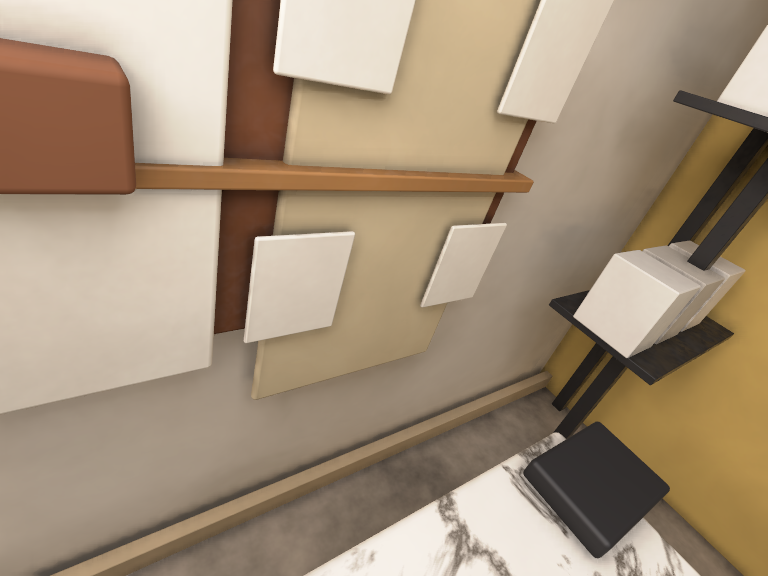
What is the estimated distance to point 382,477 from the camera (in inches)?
56.74

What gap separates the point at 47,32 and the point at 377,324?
728 millimetres

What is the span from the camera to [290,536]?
1212 millimetres

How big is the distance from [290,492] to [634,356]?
105.3 centimetres

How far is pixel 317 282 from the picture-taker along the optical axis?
2.477 feet

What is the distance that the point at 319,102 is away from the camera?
1.898 ft

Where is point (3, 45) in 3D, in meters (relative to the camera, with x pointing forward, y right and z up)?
(0.356, -0.324, 0.206)

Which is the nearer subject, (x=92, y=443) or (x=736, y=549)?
(x=92, y=443)

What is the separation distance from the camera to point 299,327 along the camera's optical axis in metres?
0.801

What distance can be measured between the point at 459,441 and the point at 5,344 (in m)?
1.470

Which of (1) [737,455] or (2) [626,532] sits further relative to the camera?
(1) [737,455]

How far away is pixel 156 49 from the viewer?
43.5 cm

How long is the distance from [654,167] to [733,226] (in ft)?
1.255

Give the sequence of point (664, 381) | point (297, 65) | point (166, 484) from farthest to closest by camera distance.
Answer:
point (664, 381) → point (166, 484) → point (297, 65)

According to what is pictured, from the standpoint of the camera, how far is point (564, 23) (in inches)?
27.77

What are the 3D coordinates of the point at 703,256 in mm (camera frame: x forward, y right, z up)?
(1174, 897, 88)

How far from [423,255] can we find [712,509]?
1.582m

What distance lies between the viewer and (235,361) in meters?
0.884

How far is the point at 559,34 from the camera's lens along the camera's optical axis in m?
0.714

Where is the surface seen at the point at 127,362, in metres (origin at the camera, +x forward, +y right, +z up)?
(0.644, -0.395, -0.115)

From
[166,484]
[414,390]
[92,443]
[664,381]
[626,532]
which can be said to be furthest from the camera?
[664,381]

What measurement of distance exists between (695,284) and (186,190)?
1184 mm

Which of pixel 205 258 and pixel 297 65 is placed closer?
pixel 297 65
